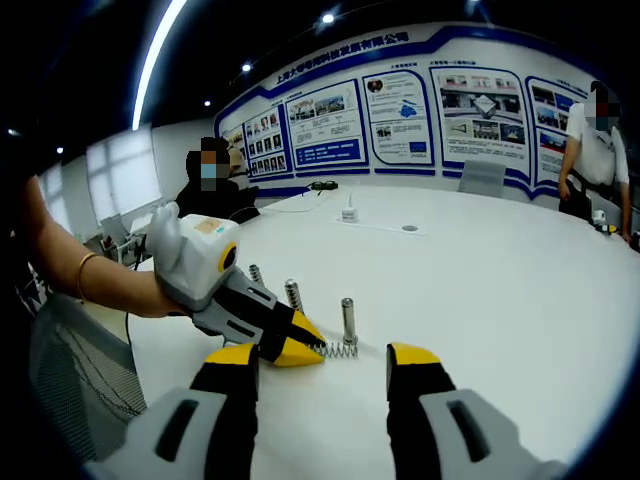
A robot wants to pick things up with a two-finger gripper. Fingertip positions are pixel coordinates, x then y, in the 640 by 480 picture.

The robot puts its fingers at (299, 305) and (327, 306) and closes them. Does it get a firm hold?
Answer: No

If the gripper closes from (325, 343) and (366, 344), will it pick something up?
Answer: No

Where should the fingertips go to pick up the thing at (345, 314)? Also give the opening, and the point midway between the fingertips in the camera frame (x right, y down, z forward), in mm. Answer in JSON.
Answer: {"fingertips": [[332, 329], [364, 330]], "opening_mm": 33, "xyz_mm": [25, 83, 199]}

